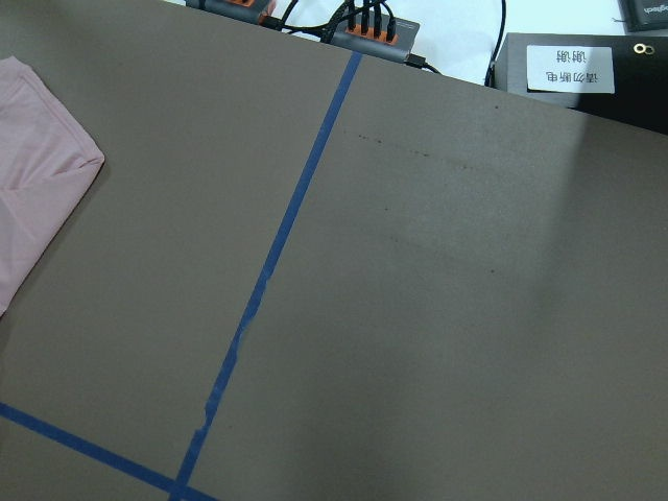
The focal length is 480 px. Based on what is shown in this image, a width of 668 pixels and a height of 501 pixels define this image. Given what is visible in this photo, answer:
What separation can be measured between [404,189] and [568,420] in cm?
22.0

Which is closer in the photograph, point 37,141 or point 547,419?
point 547,419

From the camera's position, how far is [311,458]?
37.0 cm

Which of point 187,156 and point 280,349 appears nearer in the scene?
point 280,349

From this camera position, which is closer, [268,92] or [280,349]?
[280,349]

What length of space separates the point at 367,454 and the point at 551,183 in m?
0.266

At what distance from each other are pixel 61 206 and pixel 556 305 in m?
0.435

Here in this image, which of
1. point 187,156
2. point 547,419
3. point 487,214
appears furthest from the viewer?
point 187,156

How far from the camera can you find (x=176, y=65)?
462 mm

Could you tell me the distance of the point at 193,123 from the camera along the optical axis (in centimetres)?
44.6

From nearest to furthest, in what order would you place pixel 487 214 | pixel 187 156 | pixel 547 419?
pixel 547 419, pixel 487 214, pixel 187 156

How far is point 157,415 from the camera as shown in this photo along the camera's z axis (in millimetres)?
387

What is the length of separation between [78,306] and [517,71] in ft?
1.502

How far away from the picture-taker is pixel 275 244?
0.412 metres

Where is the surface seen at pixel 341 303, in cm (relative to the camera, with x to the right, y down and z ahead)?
(0.5, 4.5, 39.6)

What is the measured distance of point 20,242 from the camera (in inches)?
16.92

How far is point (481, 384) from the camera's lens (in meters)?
0.373

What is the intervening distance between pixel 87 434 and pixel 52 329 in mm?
94

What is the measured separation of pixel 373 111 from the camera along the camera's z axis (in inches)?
17.08

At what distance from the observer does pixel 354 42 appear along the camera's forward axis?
0.533 meters

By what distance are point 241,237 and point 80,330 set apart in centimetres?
15.7

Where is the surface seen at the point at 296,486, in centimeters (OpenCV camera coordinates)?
(-2.9, 18.1, 36.6)

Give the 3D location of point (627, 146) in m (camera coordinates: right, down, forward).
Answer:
(0.247, -0.087, 0.407)
